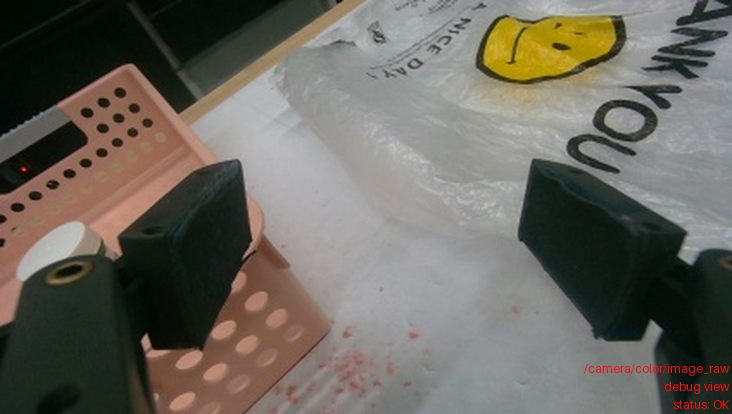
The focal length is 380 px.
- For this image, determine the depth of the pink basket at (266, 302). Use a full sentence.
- The z-distance from the camera to the pink basket at (266, 302) is 5.6 inches.
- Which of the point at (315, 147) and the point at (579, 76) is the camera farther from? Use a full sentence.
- Of the point at (315, 147) and the point at (579, 76), the one with the larger depth is the point at (315, 147).
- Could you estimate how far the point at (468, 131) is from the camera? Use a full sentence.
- The camera is separated from the point at (468, 131) by 9.4 inches.
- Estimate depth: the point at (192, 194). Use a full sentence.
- The depth at the point at (192, 194) is 3.3 inches.
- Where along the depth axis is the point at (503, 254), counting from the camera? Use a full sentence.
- Seen from the camera, the point at (503, 254) lies at a depth of 7.1 inches.
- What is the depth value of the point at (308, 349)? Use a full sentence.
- The point at (308, 349) lies at roughly 7.0 inches from the camera.
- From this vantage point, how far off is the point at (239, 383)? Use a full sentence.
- From the viewpoint of this photo, the point at (239, 383) is 6.2 inches away.
